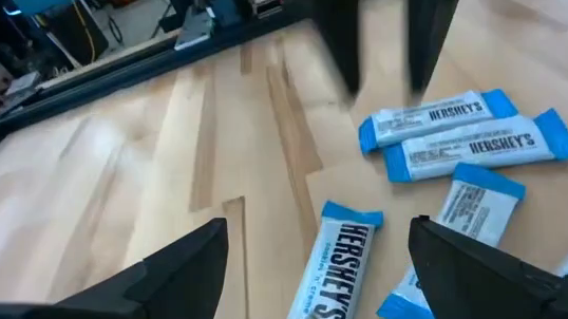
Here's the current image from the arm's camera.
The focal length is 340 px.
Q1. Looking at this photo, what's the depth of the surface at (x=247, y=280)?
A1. 7.4 in

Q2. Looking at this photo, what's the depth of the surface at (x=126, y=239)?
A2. 9.7 in

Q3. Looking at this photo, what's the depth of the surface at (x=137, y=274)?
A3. 2.7 in

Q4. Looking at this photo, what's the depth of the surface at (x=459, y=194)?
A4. 6.7 in

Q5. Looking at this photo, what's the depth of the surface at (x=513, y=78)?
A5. 9.4 in

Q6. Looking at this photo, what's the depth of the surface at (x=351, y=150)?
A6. 9.4 in

